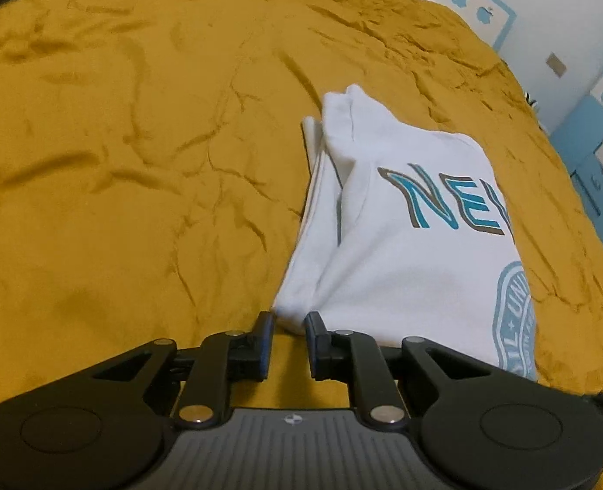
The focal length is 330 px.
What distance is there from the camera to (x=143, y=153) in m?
0.223

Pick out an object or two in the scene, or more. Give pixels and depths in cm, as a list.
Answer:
- white T-shirt (405, 247): 20.7 cm
- yellow bedspread (117, 147): 21.5 cm

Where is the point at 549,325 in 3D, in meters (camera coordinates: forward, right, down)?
(0.296, 0.298, 0.096)

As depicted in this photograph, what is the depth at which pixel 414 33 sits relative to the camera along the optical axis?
0.976 meters

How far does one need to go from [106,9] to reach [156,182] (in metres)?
0.435

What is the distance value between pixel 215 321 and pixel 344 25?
2.932 ft

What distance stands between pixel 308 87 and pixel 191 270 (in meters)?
0.321

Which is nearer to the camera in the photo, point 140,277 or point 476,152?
point 140,277

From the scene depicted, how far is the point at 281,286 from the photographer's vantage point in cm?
19.1

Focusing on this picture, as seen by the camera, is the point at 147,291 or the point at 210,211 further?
the point at 210,211

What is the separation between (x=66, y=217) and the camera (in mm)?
158

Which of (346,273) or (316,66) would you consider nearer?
(346,273)

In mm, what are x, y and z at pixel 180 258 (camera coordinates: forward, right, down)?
(184, -72, 8)

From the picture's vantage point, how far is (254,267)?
7.74 inches

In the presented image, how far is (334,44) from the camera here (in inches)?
22.73

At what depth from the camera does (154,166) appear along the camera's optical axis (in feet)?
0.723

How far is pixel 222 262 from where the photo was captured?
191 mm

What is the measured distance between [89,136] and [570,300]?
608 millimetres
